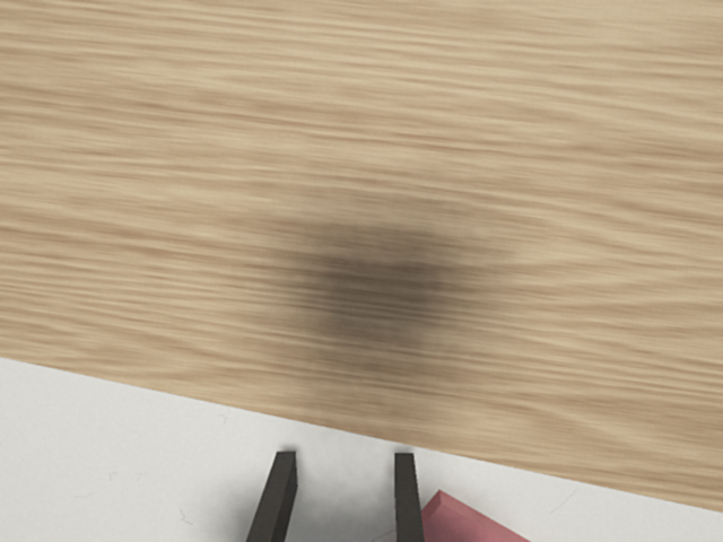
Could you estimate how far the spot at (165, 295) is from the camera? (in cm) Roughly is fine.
12 cm

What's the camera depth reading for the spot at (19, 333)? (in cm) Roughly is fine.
12 cm

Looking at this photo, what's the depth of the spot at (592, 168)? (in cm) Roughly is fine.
10 cm

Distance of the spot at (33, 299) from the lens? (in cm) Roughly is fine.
12 cm

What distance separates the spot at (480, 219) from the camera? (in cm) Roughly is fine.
11 cm

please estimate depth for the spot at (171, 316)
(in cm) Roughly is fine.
12 cm

